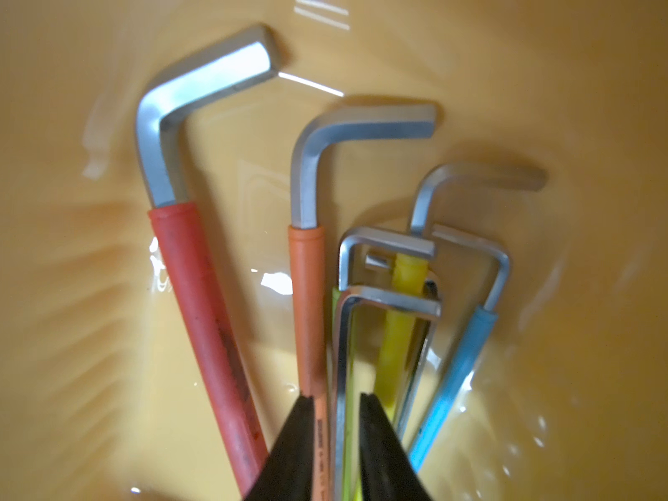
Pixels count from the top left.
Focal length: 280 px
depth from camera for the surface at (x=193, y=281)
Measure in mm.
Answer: 88 millimetres.
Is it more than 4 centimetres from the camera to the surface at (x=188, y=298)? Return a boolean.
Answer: True
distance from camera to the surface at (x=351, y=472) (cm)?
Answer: 11.7 centimetres.
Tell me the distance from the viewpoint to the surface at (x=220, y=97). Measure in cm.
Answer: 7.5 centimetres.
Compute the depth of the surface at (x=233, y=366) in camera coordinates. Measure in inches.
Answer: 3.9 inches.
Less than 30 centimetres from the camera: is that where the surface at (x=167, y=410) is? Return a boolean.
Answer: True
